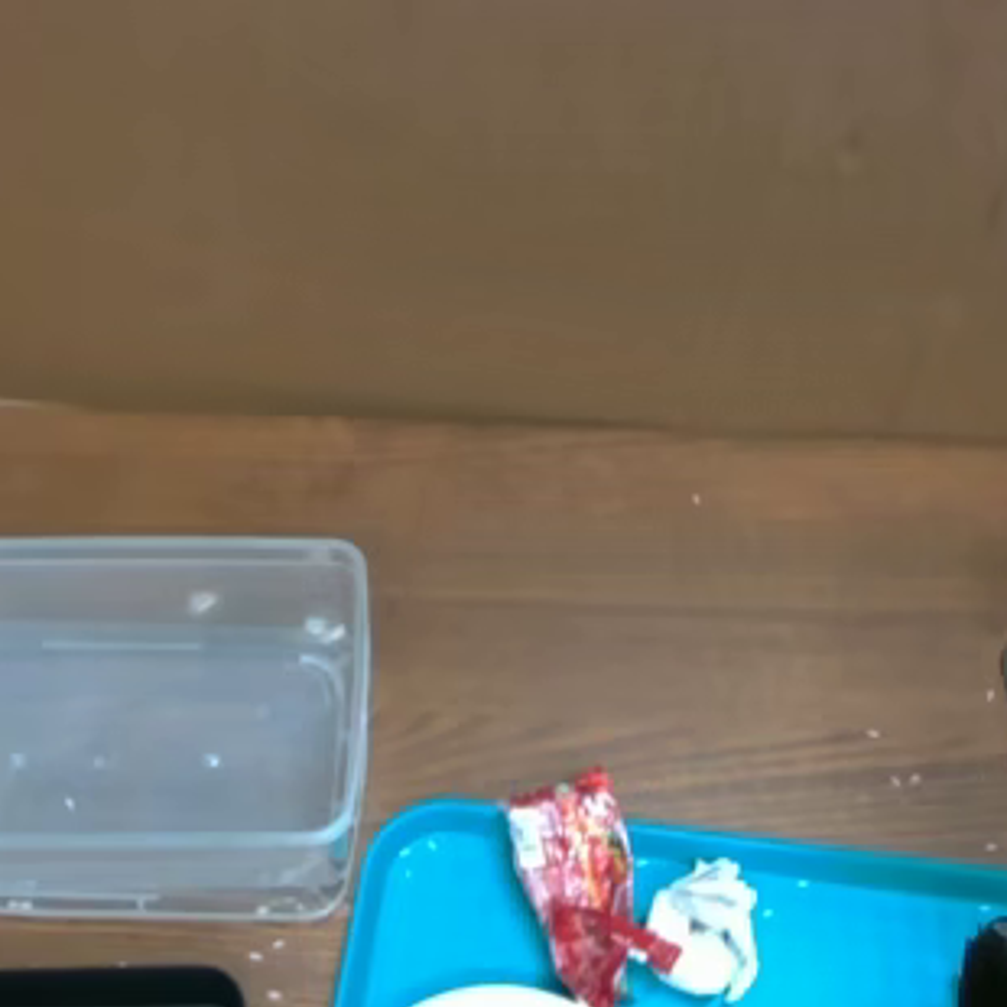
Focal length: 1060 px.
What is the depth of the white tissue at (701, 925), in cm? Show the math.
Real size ≈ 7.0 cm
Edge pixels: (699, 862), (705, 995)
Size in the image = sqrt((705 - 699)^2 + (995 - 862)^2) = 133 px
Distance from the camera = focal length * real size / size in the image = 1060 * 7.0 / 133 = 55.8 cm
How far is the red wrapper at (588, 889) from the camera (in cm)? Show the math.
Real size ≈ 10.8 cm
Edge pixels: (550, 791), (625, 982)
Size in the image = sqrt((625 - 550)^2 + (982 - 791)^2) = 205 px
Distance from the camera = focal length * real size / size in the image = 1060 * 10.8 / 205 = 55.8 cm
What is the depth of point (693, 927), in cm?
55.6
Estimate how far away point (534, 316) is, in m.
0.735
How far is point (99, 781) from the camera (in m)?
0.632
